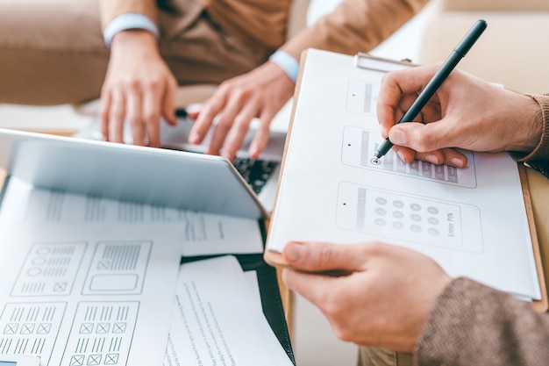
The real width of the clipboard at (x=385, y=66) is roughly 228 millimetres.
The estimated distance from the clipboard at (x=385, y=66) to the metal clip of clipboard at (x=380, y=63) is 6 millimetres.
